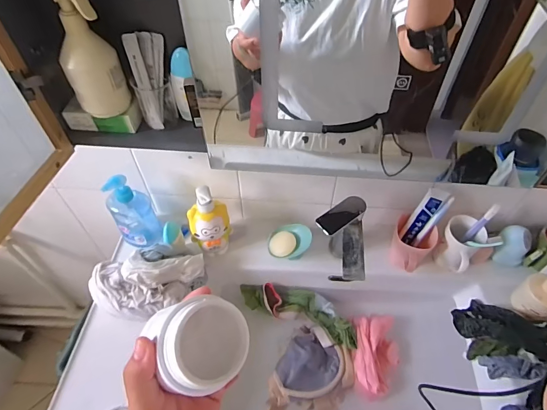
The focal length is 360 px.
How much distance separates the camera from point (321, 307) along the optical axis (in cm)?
80.4

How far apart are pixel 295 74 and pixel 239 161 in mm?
285

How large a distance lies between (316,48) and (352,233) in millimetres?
421

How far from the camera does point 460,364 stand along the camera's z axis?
0.727 metres

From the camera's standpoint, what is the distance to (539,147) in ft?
2.751

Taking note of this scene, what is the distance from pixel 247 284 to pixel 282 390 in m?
0.230

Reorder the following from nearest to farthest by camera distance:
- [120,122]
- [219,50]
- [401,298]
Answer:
[120,122], [401,298], [219,50]

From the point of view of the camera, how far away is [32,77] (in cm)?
46.9

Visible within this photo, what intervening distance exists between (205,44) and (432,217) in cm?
172.6

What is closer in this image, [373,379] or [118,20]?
[118,20]

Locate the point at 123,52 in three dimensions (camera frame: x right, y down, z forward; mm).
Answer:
(-204, -209, 504)

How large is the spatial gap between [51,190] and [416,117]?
1959 mm

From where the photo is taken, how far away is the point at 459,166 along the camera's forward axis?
0.937 meters

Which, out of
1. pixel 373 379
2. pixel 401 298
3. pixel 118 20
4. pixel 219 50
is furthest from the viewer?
pixel 219 50

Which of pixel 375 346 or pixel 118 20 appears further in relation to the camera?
pixel 375 346

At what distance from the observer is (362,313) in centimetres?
81.8

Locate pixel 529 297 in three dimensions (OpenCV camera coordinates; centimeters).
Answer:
(50.1, 18.1, 67.3)

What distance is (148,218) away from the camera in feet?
2.566

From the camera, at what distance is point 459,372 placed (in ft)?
2.373

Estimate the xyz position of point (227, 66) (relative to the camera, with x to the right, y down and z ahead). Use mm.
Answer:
(-266, -821, 2127)

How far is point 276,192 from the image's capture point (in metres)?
0.791

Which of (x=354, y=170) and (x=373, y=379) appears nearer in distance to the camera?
(x=373, y=379)

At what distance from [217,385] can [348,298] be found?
59.3 cm
